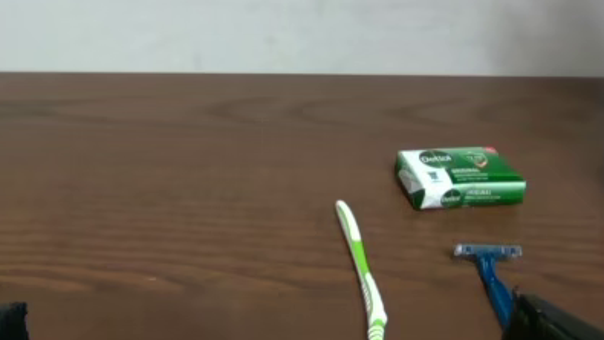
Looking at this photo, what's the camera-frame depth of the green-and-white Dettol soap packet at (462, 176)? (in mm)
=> The green-and-white Dettol soap packet at (462, 176) appears at a camera distance of 385 mm.
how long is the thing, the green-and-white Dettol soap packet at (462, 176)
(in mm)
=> Measured along its longest side, the green-and-white Dettol soap packet at (462, 176) is about 93 mm.
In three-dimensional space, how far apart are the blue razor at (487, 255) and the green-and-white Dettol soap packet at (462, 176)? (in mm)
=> The Euclidean distance from the blue razor at (487, 255) to the green-and-white Dettol soap packet at (462, 176) measures 69 mm.
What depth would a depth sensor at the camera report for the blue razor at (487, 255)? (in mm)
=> The range from the camera to the blue razor at (487, 255) is 339 mm.
